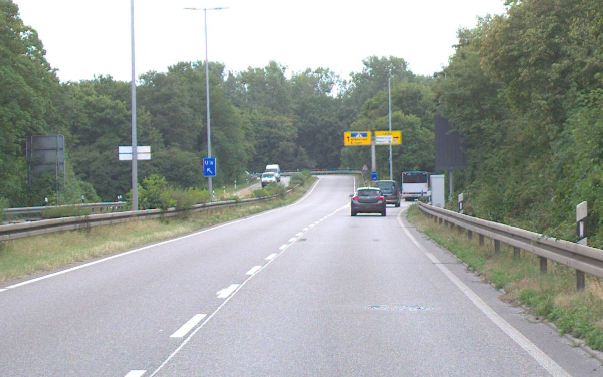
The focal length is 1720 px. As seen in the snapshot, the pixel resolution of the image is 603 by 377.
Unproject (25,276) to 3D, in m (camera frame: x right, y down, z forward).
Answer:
(-4.39, 1.39, 27.52)

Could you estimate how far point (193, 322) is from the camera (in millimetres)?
19157

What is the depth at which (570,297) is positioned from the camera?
20868 mm

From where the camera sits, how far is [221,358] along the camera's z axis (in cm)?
1533

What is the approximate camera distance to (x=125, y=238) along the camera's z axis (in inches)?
1657

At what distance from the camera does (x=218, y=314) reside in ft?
65.8

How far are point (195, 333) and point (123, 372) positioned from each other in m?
3.42

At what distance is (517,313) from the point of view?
67.7 ft

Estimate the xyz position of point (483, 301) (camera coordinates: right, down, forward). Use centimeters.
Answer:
(239, 148, 2269)

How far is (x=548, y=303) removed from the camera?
20.2m

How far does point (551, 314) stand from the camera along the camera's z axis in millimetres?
19502

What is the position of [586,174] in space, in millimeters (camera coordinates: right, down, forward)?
(7949, -376, 47854)

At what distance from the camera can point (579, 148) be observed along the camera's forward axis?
5172 centimetres
